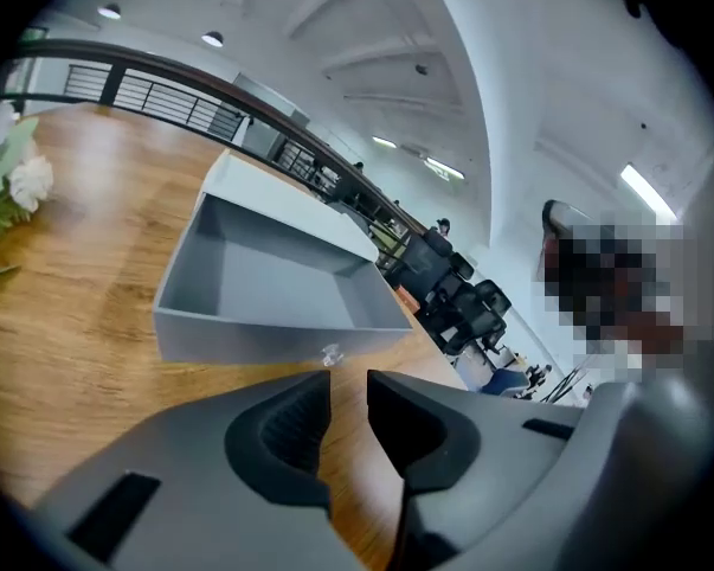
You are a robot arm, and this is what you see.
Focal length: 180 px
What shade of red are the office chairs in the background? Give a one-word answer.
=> Black
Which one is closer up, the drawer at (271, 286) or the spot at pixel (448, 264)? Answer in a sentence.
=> It looks like the drawer at (271, 286) is nearer.
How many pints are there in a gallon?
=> There are eight pints in a gallon.
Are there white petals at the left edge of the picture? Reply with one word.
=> Yes
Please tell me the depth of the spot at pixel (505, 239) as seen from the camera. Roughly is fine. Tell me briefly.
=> Approximately 4.4m.
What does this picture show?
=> A gripper reaches towards an open grey container on a wooden surface, with black chairs and a railing in the background of a bright indoor space.
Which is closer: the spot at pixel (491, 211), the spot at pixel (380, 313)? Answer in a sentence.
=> That's the spot at pixel (380, 313).
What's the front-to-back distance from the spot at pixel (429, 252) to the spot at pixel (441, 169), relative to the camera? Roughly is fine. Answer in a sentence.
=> The gap is 2.9m.
